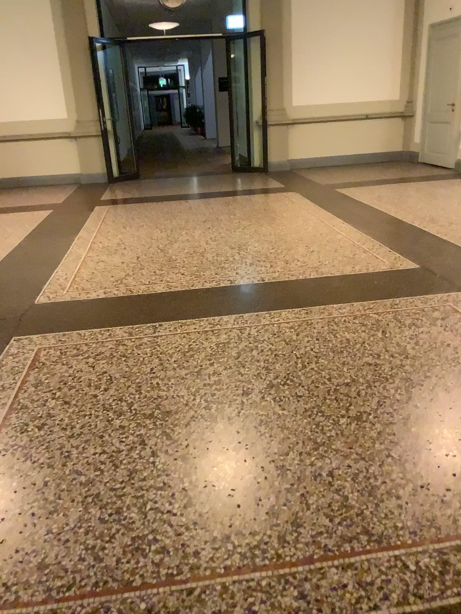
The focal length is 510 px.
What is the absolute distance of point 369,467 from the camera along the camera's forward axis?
1736 millimetres

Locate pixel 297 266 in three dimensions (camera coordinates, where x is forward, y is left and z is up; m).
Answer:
(3.85, -0.52, 0.26)

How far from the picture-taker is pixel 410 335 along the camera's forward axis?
2.64 metres

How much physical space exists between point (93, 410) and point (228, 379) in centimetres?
61

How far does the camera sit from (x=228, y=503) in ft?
5.31

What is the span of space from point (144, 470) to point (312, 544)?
64cm

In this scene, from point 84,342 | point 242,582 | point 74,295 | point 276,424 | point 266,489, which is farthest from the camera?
point 74,295

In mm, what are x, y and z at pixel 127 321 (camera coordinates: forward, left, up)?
(3045, 611, -126)

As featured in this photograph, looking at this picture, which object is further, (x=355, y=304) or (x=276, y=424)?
(x=355, y=304)

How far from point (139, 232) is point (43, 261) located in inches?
38.3

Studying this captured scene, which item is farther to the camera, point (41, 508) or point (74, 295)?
point (74, 295)

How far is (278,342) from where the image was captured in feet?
8.76

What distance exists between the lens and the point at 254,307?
3141mm

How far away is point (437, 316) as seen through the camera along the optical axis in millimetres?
2838

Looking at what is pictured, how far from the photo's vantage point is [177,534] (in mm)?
1515

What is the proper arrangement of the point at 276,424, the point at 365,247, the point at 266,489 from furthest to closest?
the point at 365,247 → the point at 276,424 → the point at 266,489

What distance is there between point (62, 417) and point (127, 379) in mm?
373

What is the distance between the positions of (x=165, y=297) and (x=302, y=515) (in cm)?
203

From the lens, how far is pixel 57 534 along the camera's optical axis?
154 centimetres

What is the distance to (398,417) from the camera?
2.00 metres

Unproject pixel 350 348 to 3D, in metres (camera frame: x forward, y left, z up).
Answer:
(2.57, -0.61, -0.24)

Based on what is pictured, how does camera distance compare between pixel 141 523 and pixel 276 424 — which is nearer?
pixel 141 523

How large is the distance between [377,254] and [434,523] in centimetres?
280
